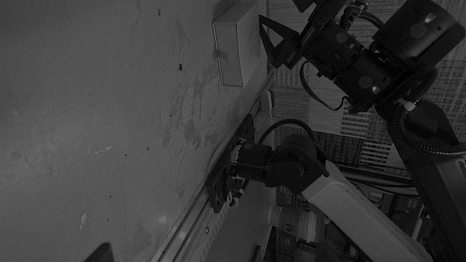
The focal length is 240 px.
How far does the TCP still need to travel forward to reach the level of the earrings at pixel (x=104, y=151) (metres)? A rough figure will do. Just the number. 0.09
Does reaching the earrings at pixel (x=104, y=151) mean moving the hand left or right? left
